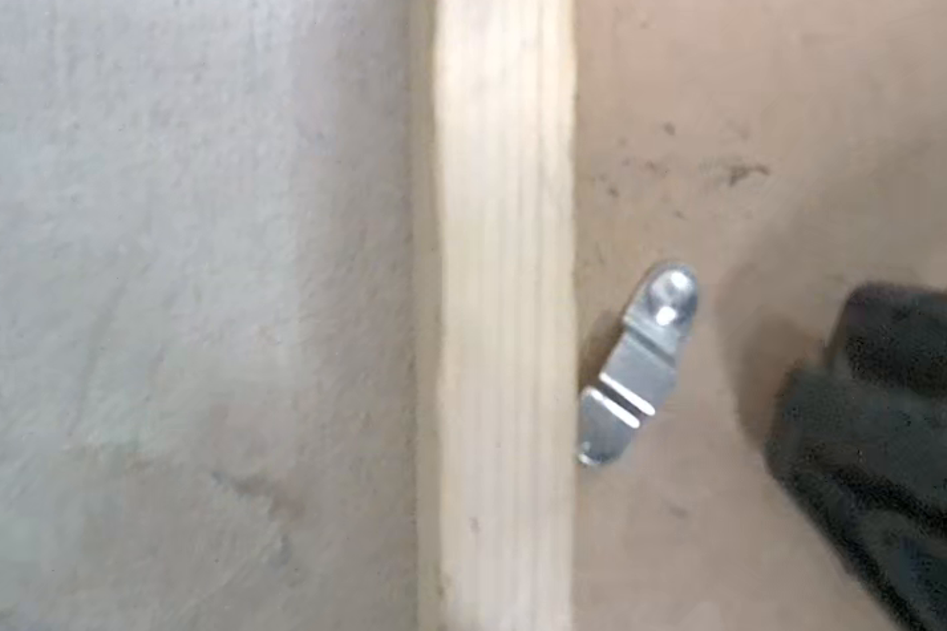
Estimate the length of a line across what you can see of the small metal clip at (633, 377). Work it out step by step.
Physical size ≈ 2.5 cm
Edge pixels: (588, 465), (690, 270)
Apparent size = √((690 − 588)² + (465 − 270)²) = 220 px
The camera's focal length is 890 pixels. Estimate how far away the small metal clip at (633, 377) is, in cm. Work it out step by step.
Depth = focal length × physical size ÷ apparent size = 890 × 2.5 ÷ 220 = 10.1 cm
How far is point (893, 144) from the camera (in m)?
0.113
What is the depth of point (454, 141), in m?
0.093
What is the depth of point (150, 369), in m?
0.103
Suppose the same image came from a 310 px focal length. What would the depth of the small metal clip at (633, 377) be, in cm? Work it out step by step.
Depth = focal length × physical size ÷ apparent size = 310 × 2.5 ÷ 220 = 3.5 cm
